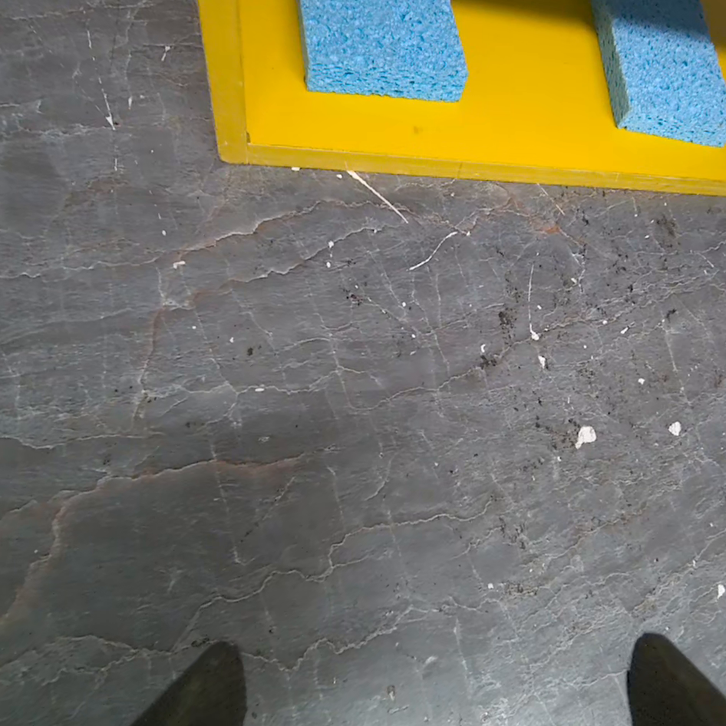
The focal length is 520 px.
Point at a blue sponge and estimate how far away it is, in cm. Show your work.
Location: (381, 38)
Edge pixels: (301, 23), (455, 23)
Size in pixels = 455 - 301 = 154 px
Real size ≈ 7.4 cm
Distance from the camera = focal length · real size / size in pixels = 520 · 7.4 / 154 = 25.0 cm
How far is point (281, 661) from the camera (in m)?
0.179
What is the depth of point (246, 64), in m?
0.231
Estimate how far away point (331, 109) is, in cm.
23.9
